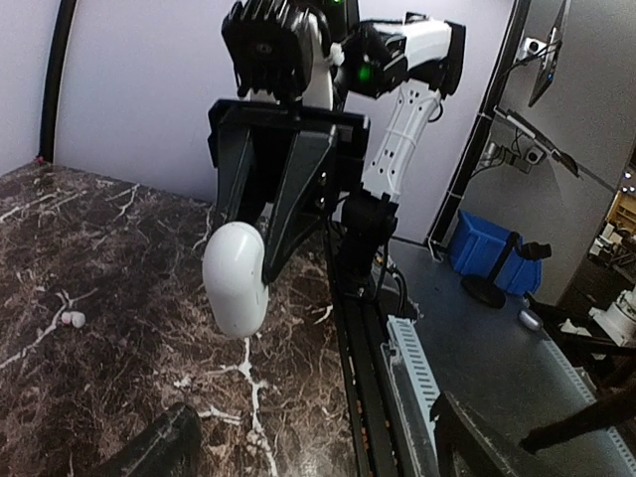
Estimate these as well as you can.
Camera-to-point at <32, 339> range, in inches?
10.1 in
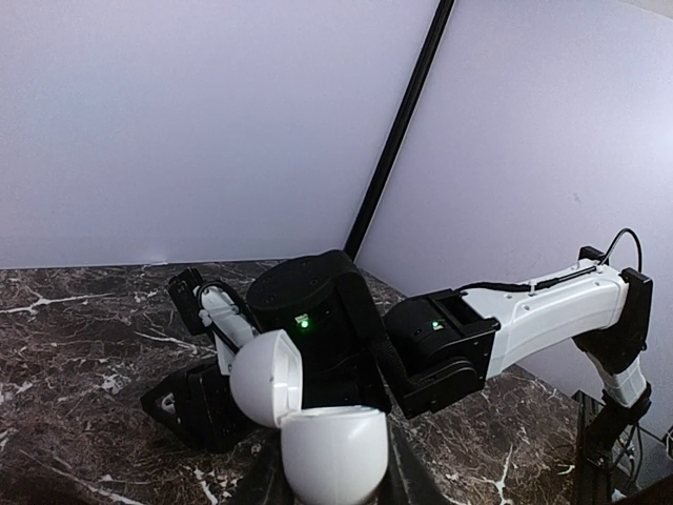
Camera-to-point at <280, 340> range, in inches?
3.5 in
